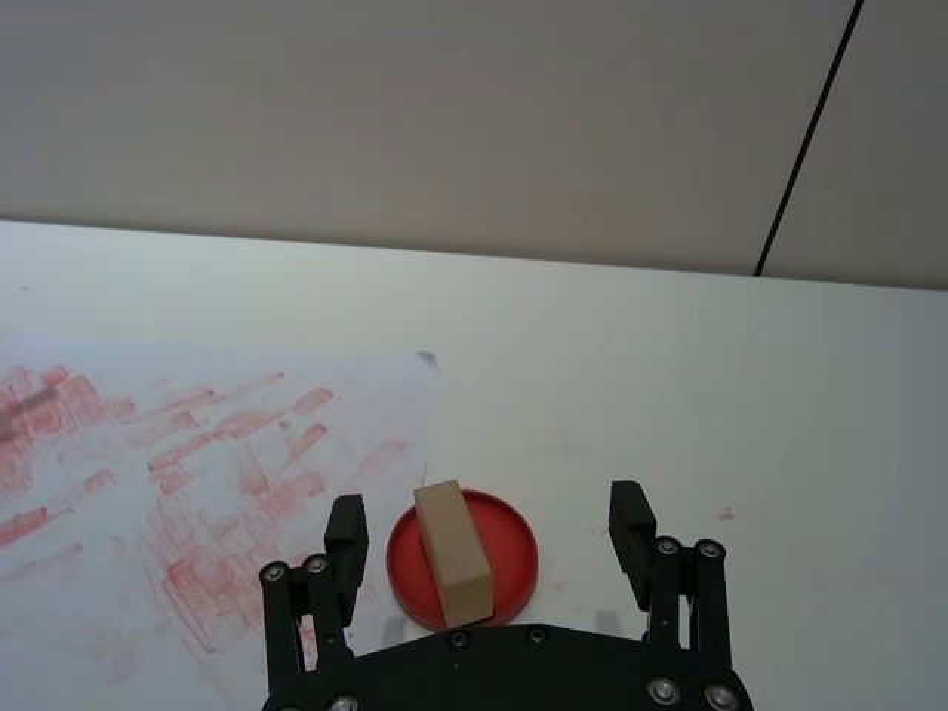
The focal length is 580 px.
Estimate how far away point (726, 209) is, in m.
0.436
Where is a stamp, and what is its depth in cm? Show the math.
Location: (449, 554)
Edges: (429, 560), (481, 545)
Apparent size = √((481 - 429)² + (560 - 545)²) = 54 px
Actual size ≈ 1.9 cm
Distance from the camera = focal length · actual size / apparent size = 580 · 1.9 / 54 = 20.4 cm
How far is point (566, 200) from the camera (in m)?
0.435
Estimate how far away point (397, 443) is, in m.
0.298
